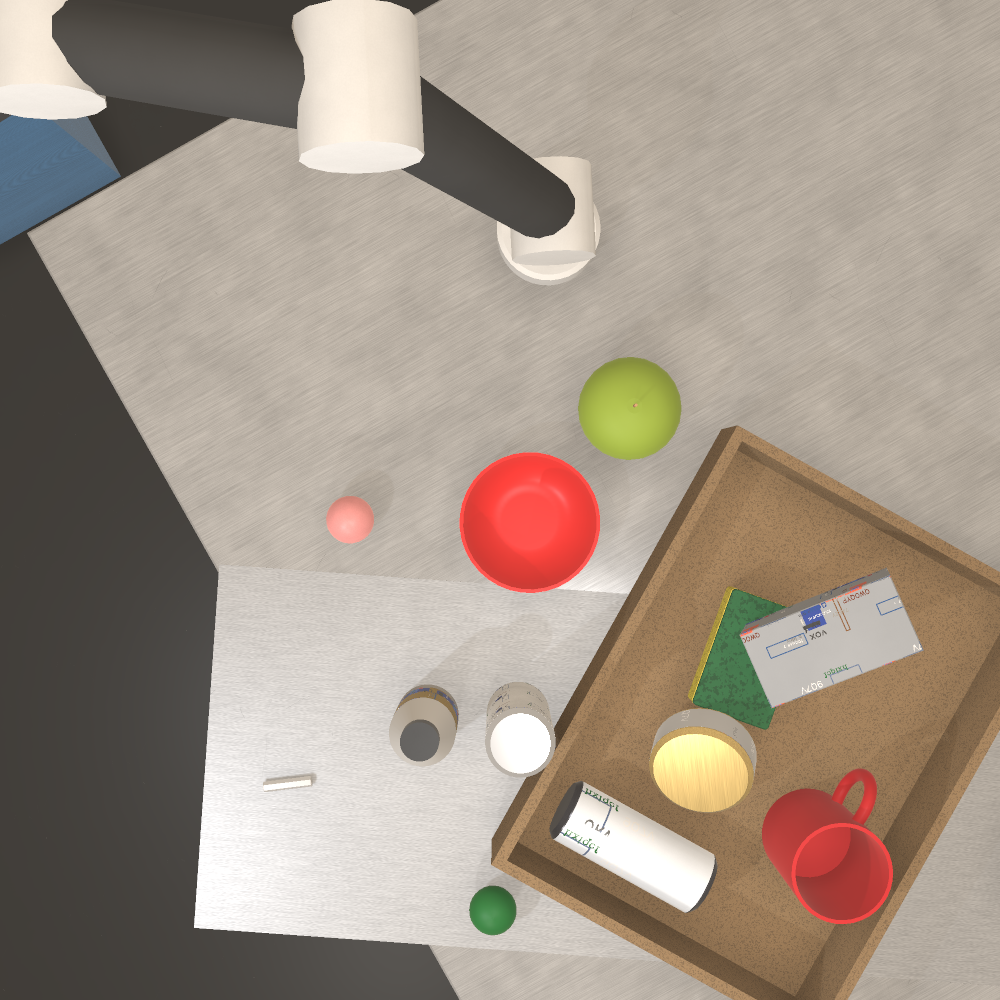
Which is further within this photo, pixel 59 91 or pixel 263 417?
pixel 263 417

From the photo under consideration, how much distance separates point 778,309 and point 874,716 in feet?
1.165

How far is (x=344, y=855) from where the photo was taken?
1097 mm

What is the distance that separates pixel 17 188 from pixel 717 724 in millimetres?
1172

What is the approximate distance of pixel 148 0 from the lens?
1.811m

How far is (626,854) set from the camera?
3.417ft

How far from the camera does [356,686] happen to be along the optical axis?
1.096 meters

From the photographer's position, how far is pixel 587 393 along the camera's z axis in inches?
40.78

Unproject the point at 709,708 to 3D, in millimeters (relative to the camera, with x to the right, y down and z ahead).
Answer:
(173, 172, 1060)

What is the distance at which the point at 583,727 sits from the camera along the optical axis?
1.093 m

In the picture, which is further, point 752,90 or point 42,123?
point 42,123

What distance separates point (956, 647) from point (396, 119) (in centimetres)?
70.2

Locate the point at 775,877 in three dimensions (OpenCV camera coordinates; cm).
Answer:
(23.4, 32.1, 109.5)

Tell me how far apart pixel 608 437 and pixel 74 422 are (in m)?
1.049

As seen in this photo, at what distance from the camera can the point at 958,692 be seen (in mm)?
1093

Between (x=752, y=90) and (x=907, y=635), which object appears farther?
(x=752, y=90)

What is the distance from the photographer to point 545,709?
39.82 inches
